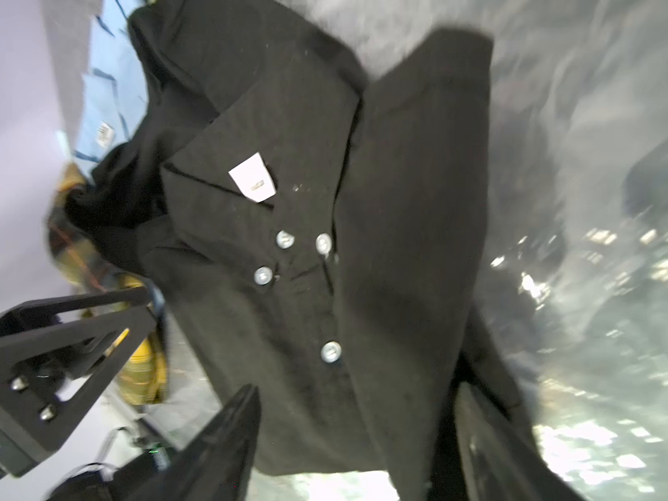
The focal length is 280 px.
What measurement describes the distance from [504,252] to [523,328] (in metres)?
0.036

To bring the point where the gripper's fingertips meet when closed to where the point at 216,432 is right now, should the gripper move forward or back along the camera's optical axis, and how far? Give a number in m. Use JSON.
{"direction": "back", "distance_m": 0.020}

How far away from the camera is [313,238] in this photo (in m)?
0.171

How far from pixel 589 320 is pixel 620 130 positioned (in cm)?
7.3

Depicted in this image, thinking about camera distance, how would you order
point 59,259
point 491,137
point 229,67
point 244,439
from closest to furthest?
1. point 244,439
2. point 491,137
3. point 229,67
4. point 59,259

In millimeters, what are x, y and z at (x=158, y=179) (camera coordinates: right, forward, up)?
(-146, 245, 55)

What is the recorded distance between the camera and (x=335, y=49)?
0.160 metres

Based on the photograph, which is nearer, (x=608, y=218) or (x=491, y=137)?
(x=608, y=218)

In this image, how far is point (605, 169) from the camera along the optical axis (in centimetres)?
10.5

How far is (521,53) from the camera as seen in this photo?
0.115m

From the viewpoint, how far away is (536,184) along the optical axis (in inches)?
4.71

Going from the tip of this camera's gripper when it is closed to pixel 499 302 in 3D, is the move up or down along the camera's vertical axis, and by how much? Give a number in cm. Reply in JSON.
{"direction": "up", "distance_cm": 2.6}

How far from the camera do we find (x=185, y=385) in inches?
14.76

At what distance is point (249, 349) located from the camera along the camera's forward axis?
8.31 inches

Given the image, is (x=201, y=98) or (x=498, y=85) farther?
(x=201, y=98)

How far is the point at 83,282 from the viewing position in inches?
12.93

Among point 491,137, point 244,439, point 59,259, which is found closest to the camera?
point 244,439

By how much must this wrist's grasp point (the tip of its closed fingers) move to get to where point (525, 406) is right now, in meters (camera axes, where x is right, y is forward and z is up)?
(0.086, 0.042, -0.023)

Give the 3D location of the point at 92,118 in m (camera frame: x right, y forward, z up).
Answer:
(-0.299, 0.366, 0.153)

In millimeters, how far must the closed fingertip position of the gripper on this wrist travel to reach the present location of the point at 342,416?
100

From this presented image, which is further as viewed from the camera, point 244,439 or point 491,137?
point 491,137

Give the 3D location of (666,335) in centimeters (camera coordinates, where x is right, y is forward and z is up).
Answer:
(13.1, 10.2, -3.1)

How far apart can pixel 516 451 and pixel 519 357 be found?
0.088 metres

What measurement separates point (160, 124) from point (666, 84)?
0.292 m

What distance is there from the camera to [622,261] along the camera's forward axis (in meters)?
0.107

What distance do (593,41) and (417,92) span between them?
0.224 ft

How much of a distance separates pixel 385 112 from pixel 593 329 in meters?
0.128
